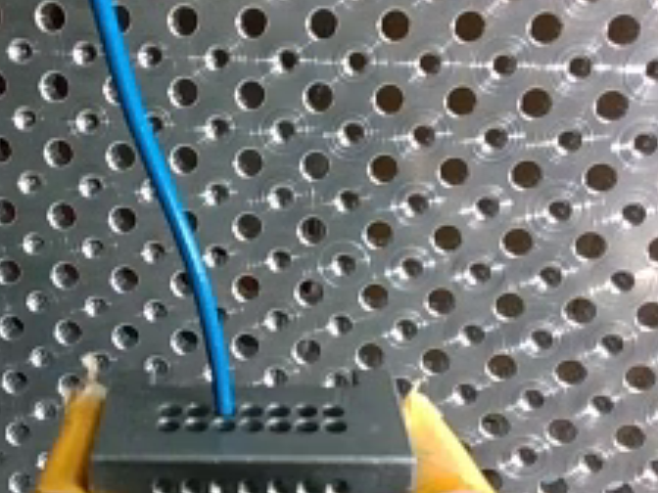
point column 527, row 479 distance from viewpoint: 11.4 inches
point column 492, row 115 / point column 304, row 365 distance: 3.8 inches
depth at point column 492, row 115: 10.2 inches
